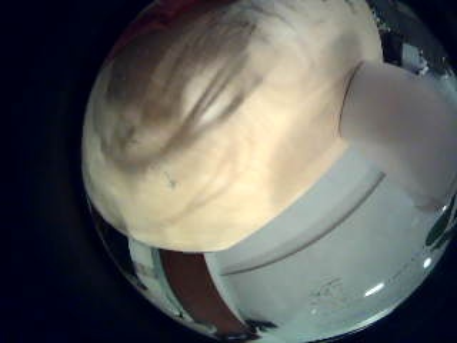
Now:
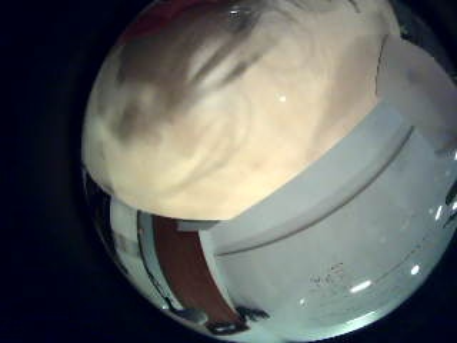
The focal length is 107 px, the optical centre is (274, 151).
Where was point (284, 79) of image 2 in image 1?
[221, 194]
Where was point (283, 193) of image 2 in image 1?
[278, 218]
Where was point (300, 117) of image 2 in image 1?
[249, 202]
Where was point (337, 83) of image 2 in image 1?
[277, 172]
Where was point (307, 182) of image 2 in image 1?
[300, 206]
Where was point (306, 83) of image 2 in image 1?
[241, 189]
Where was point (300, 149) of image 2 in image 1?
[263, 211]
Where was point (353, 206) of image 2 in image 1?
[345, 227]
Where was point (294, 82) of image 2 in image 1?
[230, 192]
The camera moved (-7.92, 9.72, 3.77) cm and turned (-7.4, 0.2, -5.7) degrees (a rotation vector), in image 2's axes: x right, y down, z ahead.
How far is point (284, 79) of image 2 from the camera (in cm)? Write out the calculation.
Match in image 1: (221, 194)
Lens distortion: too large to triangulate
Estimated depth ≈ 8.6 cm
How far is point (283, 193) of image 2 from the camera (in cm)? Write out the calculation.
Match in image 1: (278, 218)
Lens distortion: too large to triangulate
Estimated depth ≈ 71.4 cm
